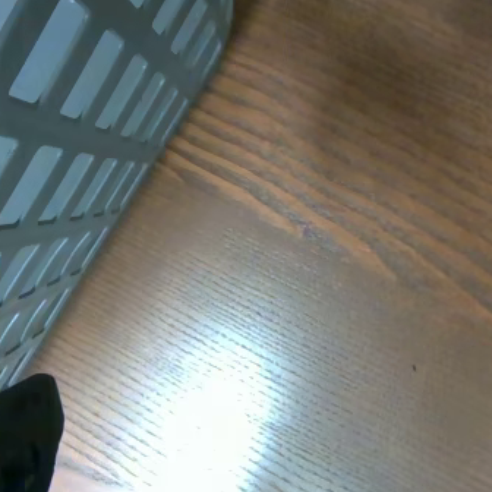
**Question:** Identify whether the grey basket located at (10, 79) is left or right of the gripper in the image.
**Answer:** Left.

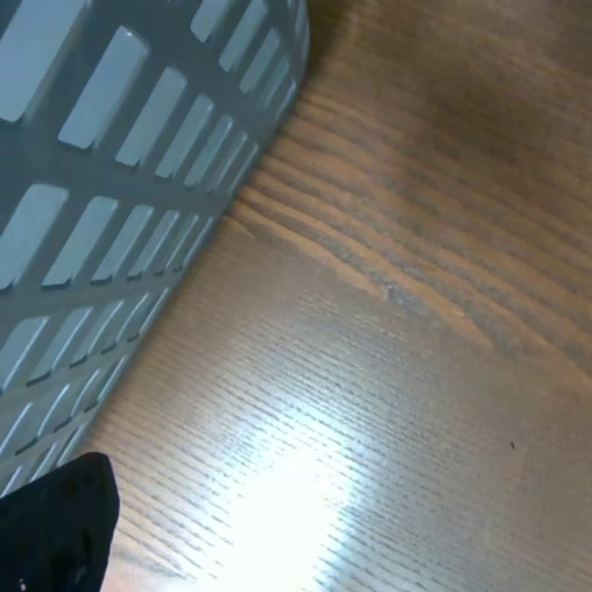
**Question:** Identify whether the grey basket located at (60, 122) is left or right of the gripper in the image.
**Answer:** Left.

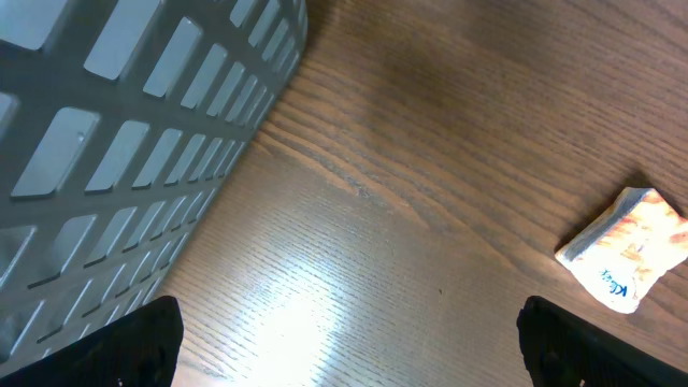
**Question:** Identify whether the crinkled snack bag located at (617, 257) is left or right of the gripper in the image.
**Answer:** Right.

